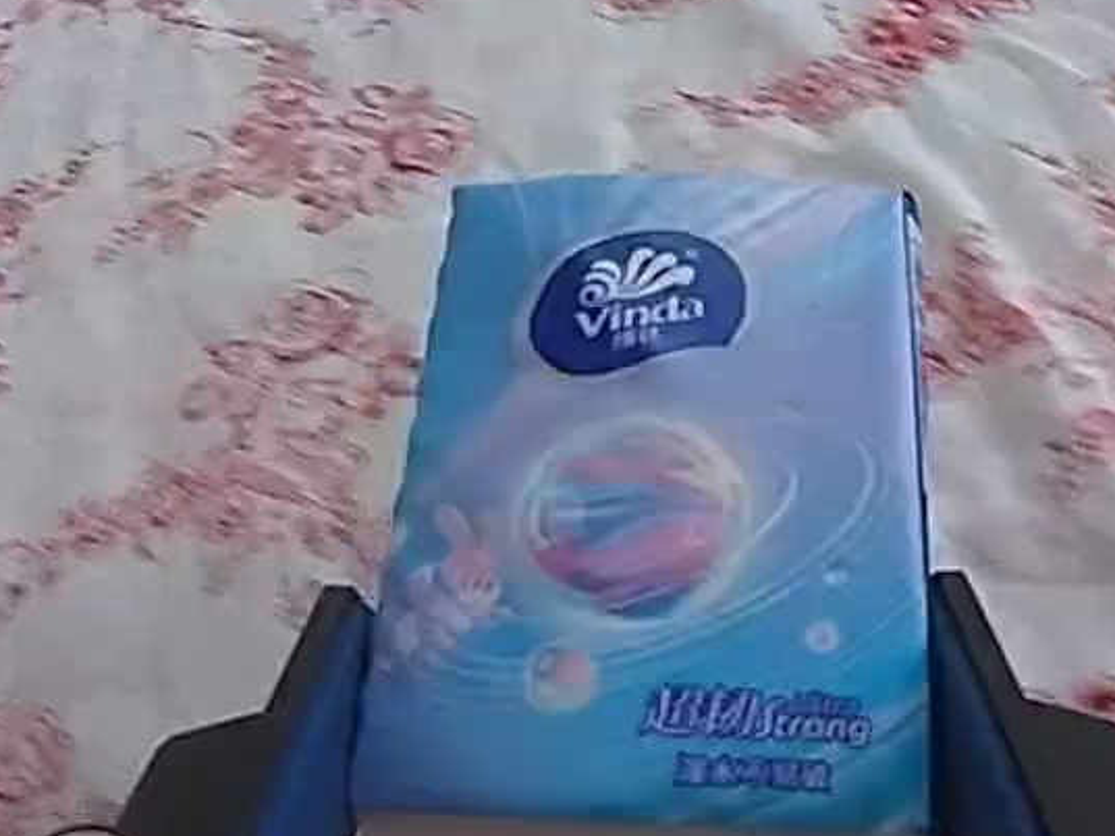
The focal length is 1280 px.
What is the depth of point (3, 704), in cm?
15.9
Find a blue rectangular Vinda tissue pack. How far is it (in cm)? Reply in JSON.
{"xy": [650, 600], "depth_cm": 11.0}
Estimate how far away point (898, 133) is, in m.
0.216
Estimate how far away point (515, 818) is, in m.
0.100
